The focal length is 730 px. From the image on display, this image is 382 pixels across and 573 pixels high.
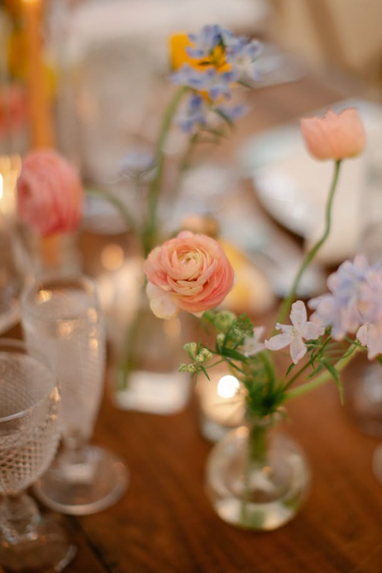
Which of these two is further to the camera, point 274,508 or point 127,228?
point 127,228

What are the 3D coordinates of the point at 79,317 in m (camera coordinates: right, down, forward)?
(-0.09, 0.03, 0.62)

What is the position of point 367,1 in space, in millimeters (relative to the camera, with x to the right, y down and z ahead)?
(690, -1113, 2840)

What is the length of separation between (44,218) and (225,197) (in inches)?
19.2

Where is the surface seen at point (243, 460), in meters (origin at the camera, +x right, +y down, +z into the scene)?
(0.05, 0.16, 0.68)

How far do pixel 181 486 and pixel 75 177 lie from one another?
303mm

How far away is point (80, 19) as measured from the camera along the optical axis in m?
1.51

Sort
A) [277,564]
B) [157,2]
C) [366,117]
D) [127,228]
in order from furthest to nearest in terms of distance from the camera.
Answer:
[157,2], [366,117], [127,228], [277,564]

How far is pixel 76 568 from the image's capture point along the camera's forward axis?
61 cm

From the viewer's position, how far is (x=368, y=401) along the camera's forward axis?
2.57 feet

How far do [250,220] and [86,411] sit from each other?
1.48 feet

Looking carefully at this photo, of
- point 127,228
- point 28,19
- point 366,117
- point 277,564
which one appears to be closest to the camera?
point 277,564

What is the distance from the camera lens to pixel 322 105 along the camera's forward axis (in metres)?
1.32

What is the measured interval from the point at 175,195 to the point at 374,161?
0.28 m

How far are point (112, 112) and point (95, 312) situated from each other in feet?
1.81

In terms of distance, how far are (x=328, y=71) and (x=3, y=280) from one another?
3.06ft

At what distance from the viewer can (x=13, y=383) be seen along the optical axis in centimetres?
58

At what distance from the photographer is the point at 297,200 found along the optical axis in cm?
102

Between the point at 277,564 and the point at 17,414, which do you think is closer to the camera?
the point at 17,414

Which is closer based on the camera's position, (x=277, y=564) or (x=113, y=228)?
(x=277, y=564)

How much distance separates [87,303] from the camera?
66 centimetres

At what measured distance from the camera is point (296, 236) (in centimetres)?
98

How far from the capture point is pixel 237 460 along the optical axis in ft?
2.26
